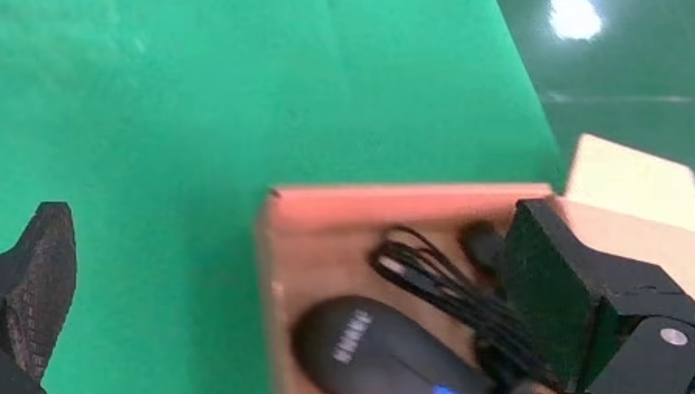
Distance, the mouse seen at 396,376 to the box seen at 286,275, in centimetres? No need to be exact. Tell me briefly. About 9 cm, straight-line.
90 cm: is the surface at 253,5 farther than that from the camera? nope
Estimate the true distance between the surface at 253,5 and the surface at 62,191. Give it in centimetres. No need to be exact. Tell me briefly. It's about 21 cm.
Estimate the camera's range to the box seen at 286,275. Give it in centimetres. No need to be exact. Tell me briefly. Around 41 cm.
Give me the depth of the mouse seen at 396,376. Give it in centimetres. No need to be exact. Tell me briefly. I'd say 36 cm.
Does the surface at 272,157 or the surface at 607,65 sit farther from the camera? Tell me briefly. The surface at 607,65 sits farther back.
Need the farther of the surface at 646,121 and the surface at 281,355 from the camera. Tell me briefly. the surface at 646,121
